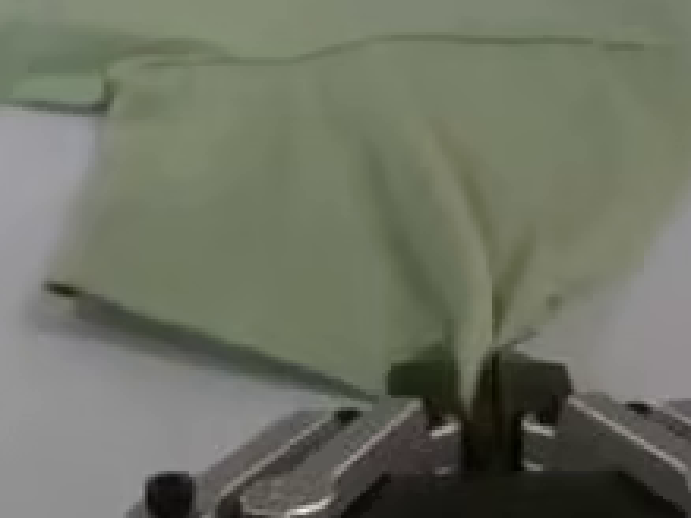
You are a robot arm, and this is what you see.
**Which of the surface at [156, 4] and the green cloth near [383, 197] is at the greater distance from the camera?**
The surface at [156, 4].

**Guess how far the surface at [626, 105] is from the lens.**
Approximately 30.5 cm.

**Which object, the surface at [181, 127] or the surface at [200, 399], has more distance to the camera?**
The surface at [181, 127].

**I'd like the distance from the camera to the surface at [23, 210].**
Approximately 30.4 cm.

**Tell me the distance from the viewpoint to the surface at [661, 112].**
Approximately 30.1 cm.

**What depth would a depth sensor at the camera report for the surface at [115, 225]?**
Approximately 28.6 cm.

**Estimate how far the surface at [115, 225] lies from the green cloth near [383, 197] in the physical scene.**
Approximately 7.1 cm.

